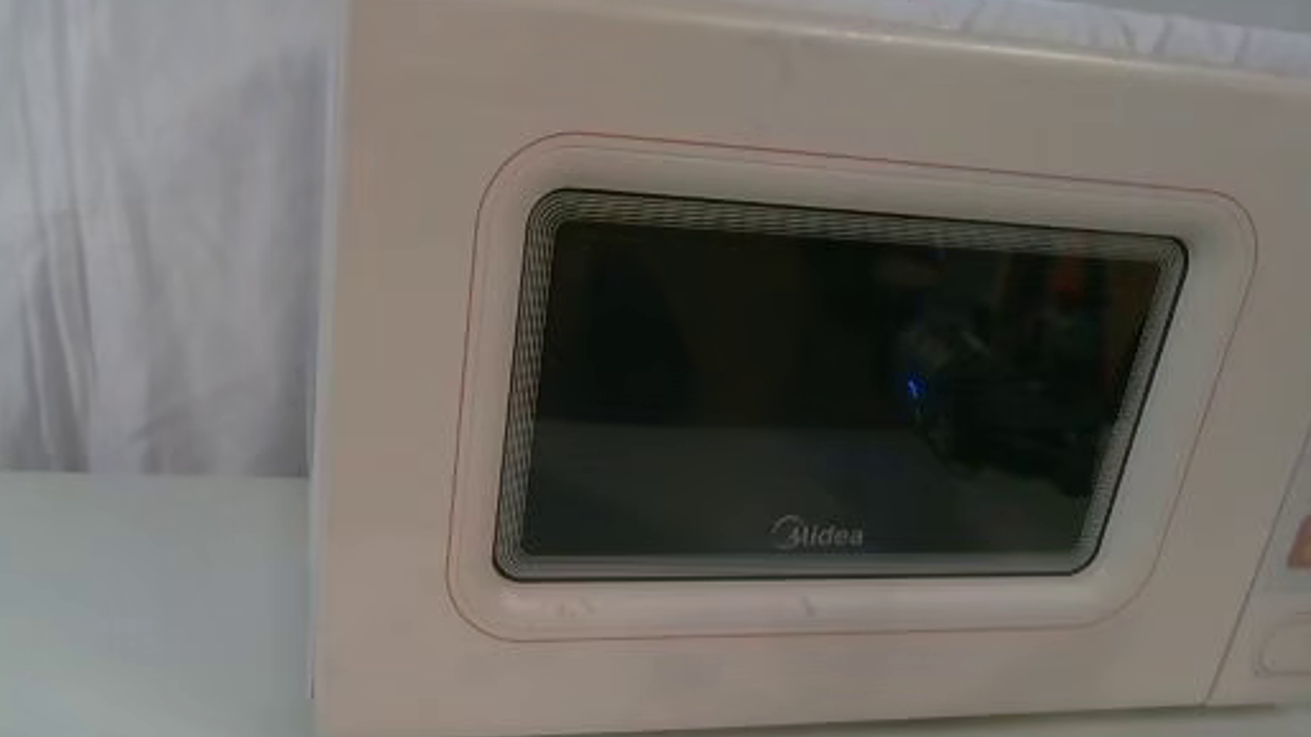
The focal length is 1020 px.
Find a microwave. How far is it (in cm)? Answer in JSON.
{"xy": [802, 363], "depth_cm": 32.2}
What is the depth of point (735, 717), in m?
0.356
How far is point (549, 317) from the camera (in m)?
0.297
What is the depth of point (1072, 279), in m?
0.329
